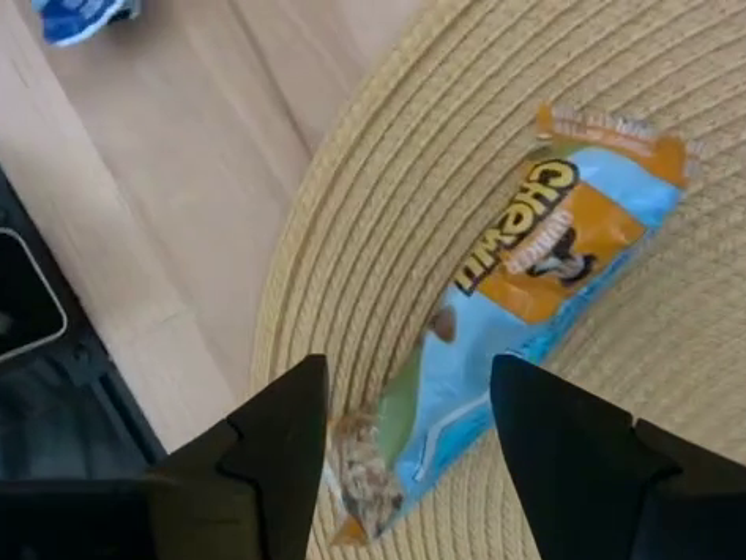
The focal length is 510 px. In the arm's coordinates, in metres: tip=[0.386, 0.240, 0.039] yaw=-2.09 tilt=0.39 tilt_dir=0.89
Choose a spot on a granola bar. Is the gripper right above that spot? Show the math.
Granola bar: pixel (518, 300)
Where the gripper would land: (431, 343)
Offset right in the image ~ 0.019 m
Offset up in the image ~ 0.012 m
Image right, in the arm's axes = (cos(yaw), sin(yaw)) = (cos(-2.09), sin(-2.09)) = (-0.496, -0.868)
Image up, in the arm's axes = (-sin(yaw), cos(yaw)) = (0.868, -0.496)
Move = offset right * image right + offset up * image up = 0.019 * (-0.496, -0.868) + 0.012 * (0.868, -0.496) = (0.001, -0.022) m
Target = tip + move = (0.386, 0.240) + (0.001, -0.022) = (0.387, 0.218) m
Length of the move = sqrt(0.001**2 + (-0.022)**2) = 0.022 m
Lined up (within 0.02 m)? 0.022 >= 0.02, so no
